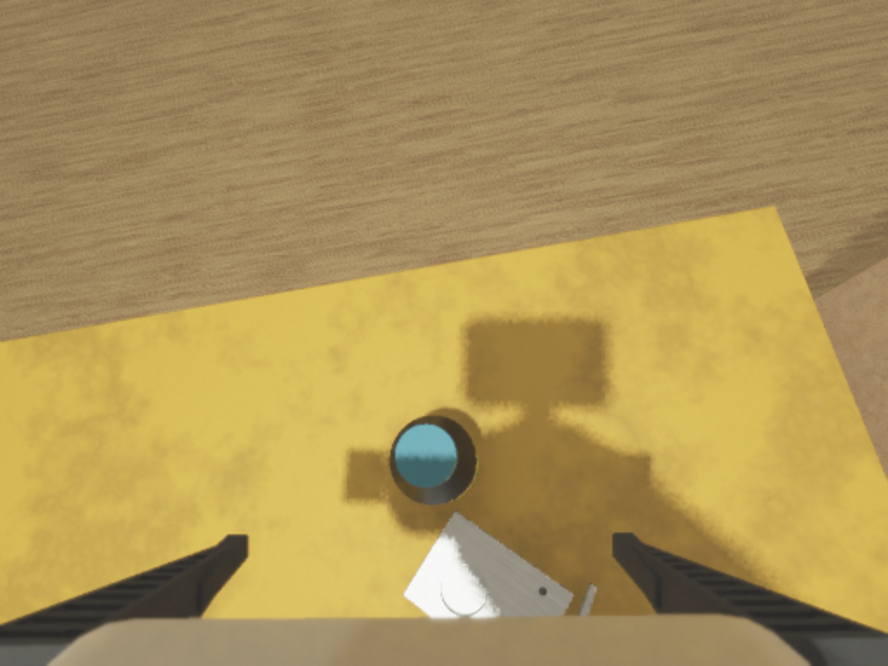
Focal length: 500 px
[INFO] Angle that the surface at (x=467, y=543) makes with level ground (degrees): 0 degrees
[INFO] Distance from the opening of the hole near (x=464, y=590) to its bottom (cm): 0.7 centimeters
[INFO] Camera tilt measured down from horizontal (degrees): 72 degrees
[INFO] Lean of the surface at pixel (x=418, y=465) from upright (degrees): 90 degrees
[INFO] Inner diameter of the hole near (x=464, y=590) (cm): 3.0 centimeters
